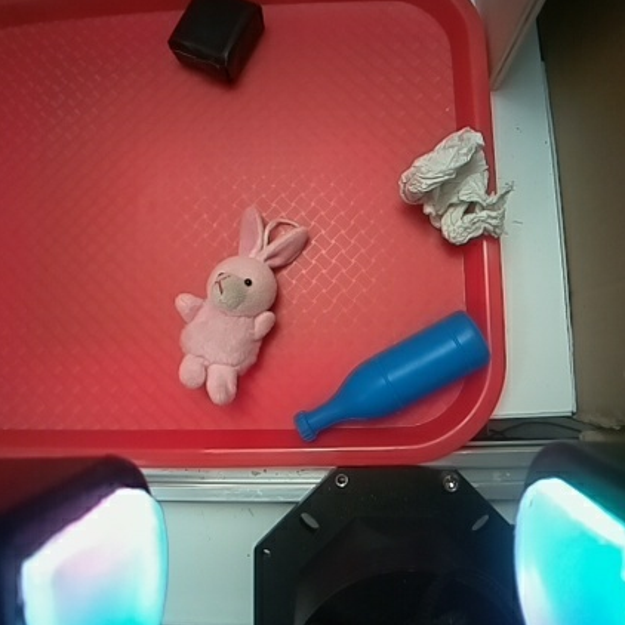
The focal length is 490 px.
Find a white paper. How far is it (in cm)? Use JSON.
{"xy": [453, 185], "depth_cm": 24.8}
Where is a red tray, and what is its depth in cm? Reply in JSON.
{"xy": [49, 128], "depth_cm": 28.9}
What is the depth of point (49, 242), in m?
0.28
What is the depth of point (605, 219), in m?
0.23
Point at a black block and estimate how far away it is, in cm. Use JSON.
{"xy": [216, 31], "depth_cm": 26.9}
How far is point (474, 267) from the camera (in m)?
0.26
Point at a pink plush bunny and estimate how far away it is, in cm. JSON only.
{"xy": [231, 313], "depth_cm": 24.4}
